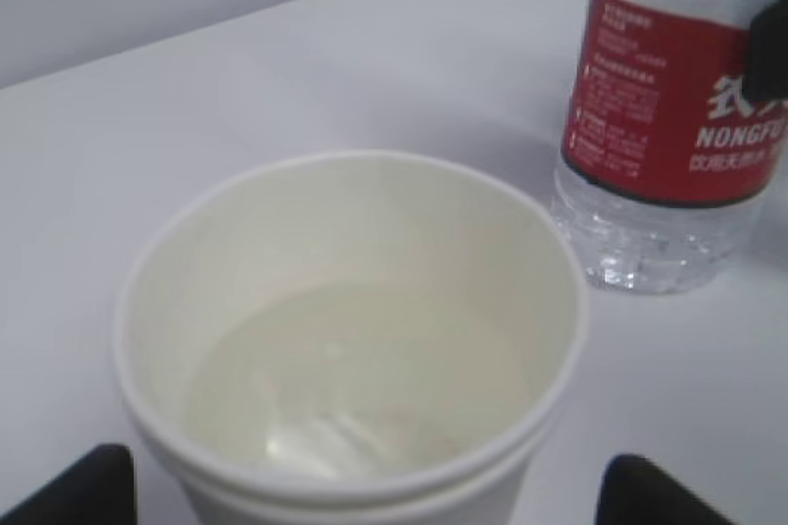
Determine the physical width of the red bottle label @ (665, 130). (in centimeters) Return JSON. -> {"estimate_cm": 5.8}
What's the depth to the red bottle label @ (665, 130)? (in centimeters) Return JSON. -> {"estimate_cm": 19.8}
